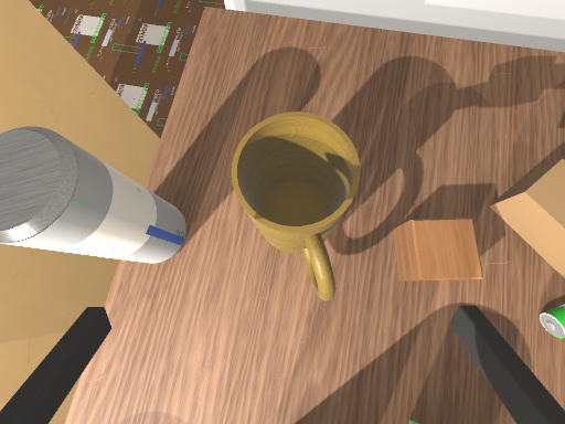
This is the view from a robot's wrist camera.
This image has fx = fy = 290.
(1) Is the block near 437,250 or the can near 80,202 the nearer one?
(A) the can
(B) the block
Solution: (A)
(2) Tell me by how much the point at 309,330 is farther from the camera than the point at 84,242.
(A) 2.1 cm
(B) 8.1 cm
(C) 4.1 cm
Solution: (B)
(3) Tell me the distance from the viewpoint to the mug near 297,186.
(A) 25.0 cm
(B) 39.2 cm
(C) 15.9 cm
(D) 10.1 cm
Solution: (A)
(4) what is distance of the point at 498,303 to the camera
(A) 36.3 cm
(B) 22.3 cm
Solution: (B)
(5) The point at 277,303: more than 49 cm from the lens or not?
(A) No
(B) Yes
Solution: (A)
(6) What's the camera's distance to the point at 13,381?
(A) 45.1 cm
(B) 18.9 cm
(C) 29.2 cm
Solution: (A)
(7) Pick the farther one: the point at 103,250 or the point at 214,402.
(A) the point at 214,402
(B) the point at 103,250
Solution: (A)
